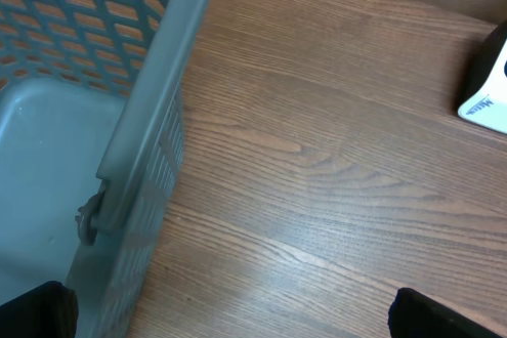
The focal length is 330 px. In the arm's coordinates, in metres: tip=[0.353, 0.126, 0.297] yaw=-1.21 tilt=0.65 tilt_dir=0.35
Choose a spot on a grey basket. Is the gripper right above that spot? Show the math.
Grey basket: pixel (40, 82)
Going straight down, the gripper lands at: (225, 265)
Error right in the image ≈ -0.227 m
Error up in the image ≈ 0.215 m
Image right, in the arm's axes = (cos(yaw), sin(yaw)) = (cos(-1.21), sin(-1.21)) = (0.353, -0.936)
Image up, in the arm's axes = (-sin(yaw), cos(yaw)) = (0.936, 0.353)
Move = error right * image right + error up * image up = -0.227 * (0.353, -0.936) + 0.215 * (0.936, 0.353) = (0.121, 0.288) m
New position = tip + move = (0.353, 0.126) + (0.121, 0.288) = (0.474, 0.414) m
Distance to move = sqrt(0.121^2 + 0.288^2) = 0.312 m
Lined up (within 0.02 m)? 0.312 >= 0.02, so no
